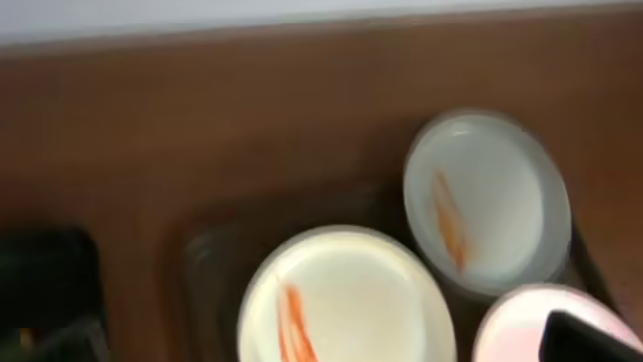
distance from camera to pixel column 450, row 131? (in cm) 46.3 cm
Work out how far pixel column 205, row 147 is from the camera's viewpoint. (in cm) 44.9 cm
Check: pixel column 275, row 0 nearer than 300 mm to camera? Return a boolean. false
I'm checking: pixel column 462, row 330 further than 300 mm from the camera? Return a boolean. true
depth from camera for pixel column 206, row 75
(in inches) 19.1 in
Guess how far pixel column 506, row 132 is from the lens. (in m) 0.480 m
